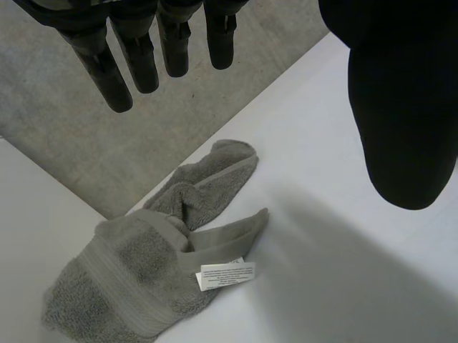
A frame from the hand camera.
Q: How long is the label at (213, 276) in actual size, in cm?
A: 5.0
Q: The label at (213, 276) width, in cm?
A: 1.7
Q: Please report the distance between the lens and the grey towel at (129, 286). In cm, please.
A: 29.8
